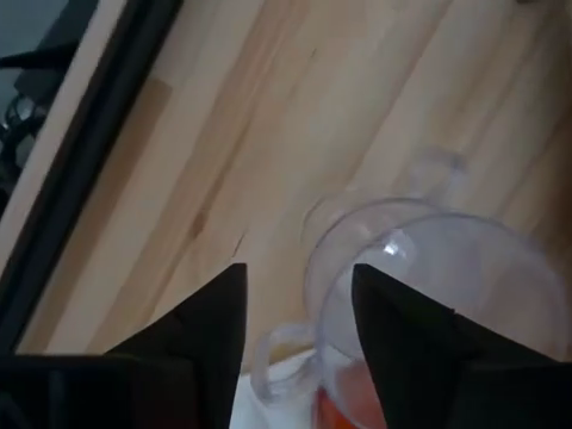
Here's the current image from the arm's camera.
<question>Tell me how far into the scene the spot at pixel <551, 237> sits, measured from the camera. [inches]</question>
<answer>About 9.5 inches from the camera.</answer>
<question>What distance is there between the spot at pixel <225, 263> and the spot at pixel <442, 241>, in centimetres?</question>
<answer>The distance is about 13.4 centimetres.</answer>
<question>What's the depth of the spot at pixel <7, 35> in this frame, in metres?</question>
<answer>That's 0.954 metres.</answer>
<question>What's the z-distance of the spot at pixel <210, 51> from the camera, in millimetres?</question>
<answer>The spot at pixel <210, 51> sits about 215 millimetres away.</answer>
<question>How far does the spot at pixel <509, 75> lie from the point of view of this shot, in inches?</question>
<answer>The depth is 8.8 inches.</answer>
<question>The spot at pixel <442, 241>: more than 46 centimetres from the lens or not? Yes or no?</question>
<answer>No.</answer>
